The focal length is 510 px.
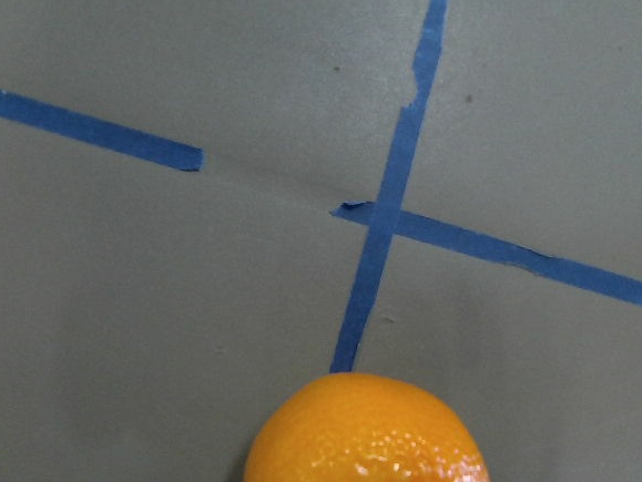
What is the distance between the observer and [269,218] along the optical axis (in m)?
0.192

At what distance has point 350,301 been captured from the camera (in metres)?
0.192

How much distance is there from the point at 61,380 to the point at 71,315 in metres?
0.022

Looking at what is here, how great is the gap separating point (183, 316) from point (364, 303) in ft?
0.217

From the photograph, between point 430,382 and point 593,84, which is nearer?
point 430,382

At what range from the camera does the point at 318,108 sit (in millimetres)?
199

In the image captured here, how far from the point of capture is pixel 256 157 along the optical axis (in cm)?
19.4

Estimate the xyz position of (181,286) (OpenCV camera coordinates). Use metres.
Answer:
(-0.050, 0.016, 0.186)

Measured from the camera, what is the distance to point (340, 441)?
0.137m

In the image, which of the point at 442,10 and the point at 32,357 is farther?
the point at 442,10

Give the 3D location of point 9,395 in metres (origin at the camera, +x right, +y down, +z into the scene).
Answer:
(-0.106, 0.052, 0.175)

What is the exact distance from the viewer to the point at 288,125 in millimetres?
197

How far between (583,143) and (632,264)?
0.053 metres

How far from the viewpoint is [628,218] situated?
0.209 m

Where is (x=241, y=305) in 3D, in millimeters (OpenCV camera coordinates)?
(-29, 23, 187)

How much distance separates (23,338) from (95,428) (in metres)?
0.040

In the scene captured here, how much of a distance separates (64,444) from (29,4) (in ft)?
0.523

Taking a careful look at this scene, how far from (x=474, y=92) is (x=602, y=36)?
0.065 meters

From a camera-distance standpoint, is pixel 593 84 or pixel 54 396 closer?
pixel 54 396

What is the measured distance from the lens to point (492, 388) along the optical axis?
0.195 metres

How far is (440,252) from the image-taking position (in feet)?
0.651
